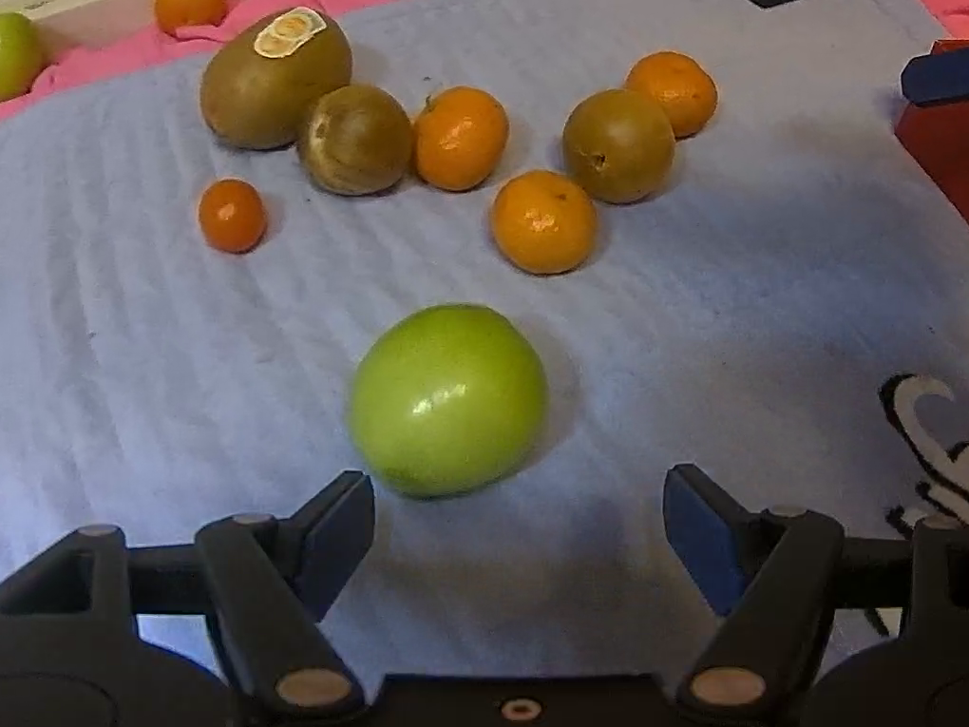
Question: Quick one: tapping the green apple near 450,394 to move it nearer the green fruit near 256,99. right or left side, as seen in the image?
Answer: Right

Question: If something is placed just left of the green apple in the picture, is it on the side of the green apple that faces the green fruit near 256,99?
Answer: Yes

